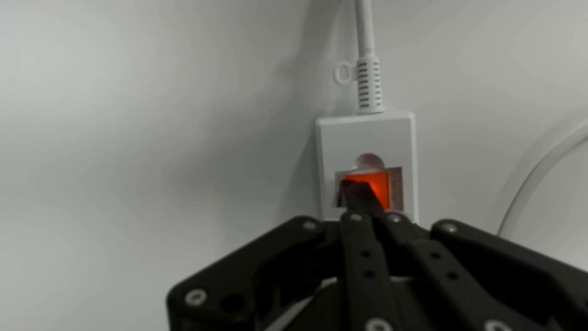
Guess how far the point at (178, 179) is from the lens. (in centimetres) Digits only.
21.2
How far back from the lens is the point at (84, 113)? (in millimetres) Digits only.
210
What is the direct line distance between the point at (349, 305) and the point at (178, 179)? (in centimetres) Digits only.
16.3
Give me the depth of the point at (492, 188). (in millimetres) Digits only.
198
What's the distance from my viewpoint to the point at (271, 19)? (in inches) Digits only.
7.6
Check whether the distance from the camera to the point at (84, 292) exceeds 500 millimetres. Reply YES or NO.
NO
